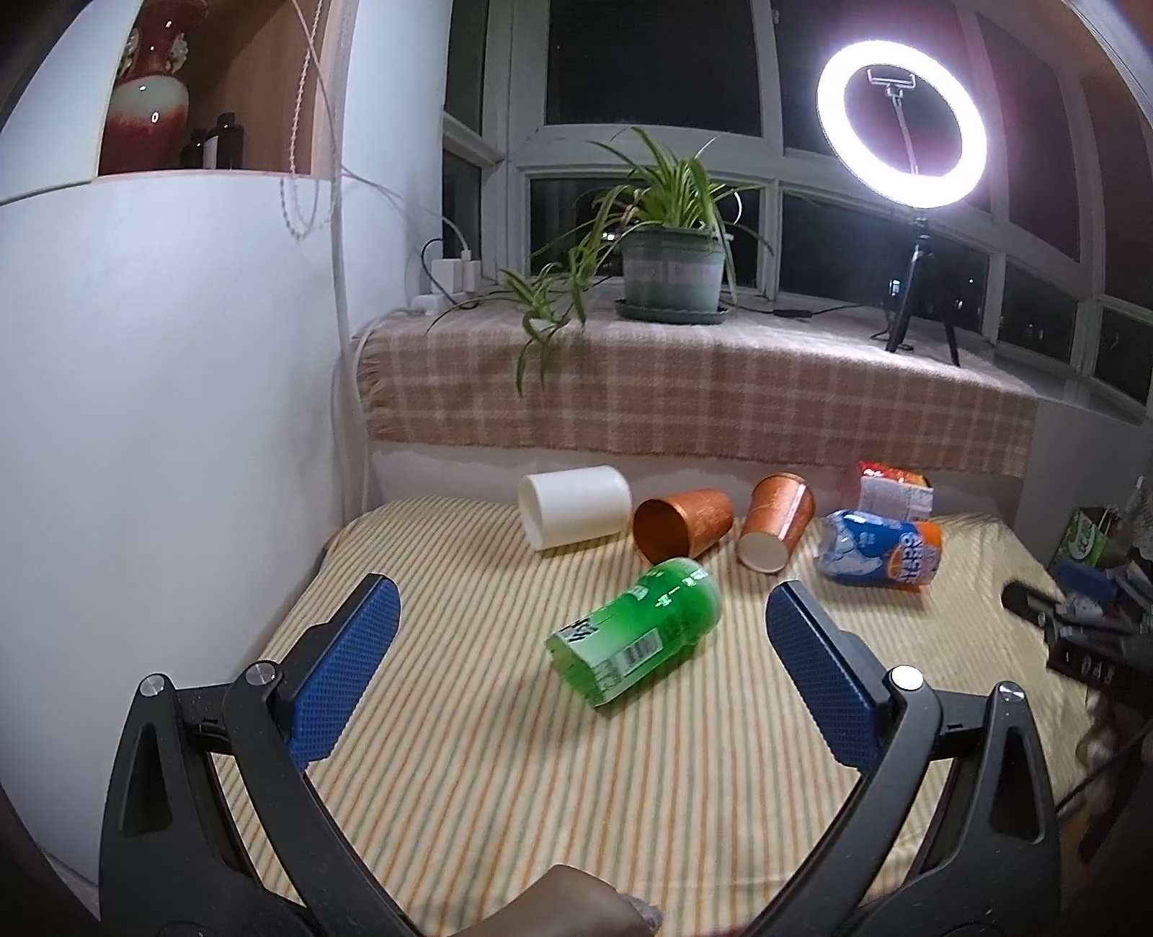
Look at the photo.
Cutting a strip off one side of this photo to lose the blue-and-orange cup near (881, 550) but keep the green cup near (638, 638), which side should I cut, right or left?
right
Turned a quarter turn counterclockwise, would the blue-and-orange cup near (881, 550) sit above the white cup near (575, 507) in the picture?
yes
